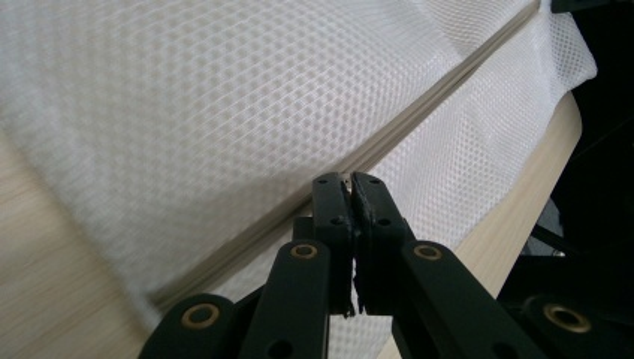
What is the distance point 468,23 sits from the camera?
224 mm

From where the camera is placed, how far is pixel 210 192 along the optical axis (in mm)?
98

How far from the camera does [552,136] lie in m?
0.292

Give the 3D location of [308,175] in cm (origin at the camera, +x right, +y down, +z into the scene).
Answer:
(-0.3, -0.1, 13.4)

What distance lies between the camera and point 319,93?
13.5 centimetres

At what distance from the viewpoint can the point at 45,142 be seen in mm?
81

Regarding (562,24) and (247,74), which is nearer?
(247,74)

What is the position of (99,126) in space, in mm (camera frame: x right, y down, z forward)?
(-58, -14, 86)

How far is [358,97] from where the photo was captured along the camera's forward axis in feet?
0.501

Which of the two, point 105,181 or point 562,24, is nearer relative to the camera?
point 105,181

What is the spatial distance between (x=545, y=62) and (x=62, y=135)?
0.339 meters

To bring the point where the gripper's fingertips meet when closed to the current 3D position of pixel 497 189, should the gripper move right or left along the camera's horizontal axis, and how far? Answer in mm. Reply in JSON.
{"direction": "right", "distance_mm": 110}

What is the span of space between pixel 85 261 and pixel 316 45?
0.116 metres

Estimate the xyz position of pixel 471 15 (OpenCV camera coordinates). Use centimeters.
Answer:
(11.0, -11.5, 22.6)

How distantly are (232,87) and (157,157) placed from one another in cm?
3.5

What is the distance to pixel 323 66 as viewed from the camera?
139 mm

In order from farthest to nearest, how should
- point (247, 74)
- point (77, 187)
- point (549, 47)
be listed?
point (549, 47) → point (247, 74) → point (77, 187)

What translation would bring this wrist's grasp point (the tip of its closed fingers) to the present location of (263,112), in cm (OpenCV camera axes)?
(-2.9, -3.0, 0.4)

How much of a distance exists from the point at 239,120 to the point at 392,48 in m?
0.106

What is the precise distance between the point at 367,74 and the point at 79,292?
144 millimetres

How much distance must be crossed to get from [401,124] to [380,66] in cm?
3.4

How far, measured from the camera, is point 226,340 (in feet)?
0.174

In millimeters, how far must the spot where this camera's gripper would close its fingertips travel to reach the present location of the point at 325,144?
35

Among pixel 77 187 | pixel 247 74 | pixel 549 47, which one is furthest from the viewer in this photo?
pixel 549 47

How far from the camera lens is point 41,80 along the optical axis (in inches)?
3.21

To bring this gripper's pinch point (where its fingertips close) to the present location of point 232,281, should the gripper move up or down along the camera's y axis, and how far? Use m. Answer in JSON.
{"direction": "down", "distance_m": 0.026}
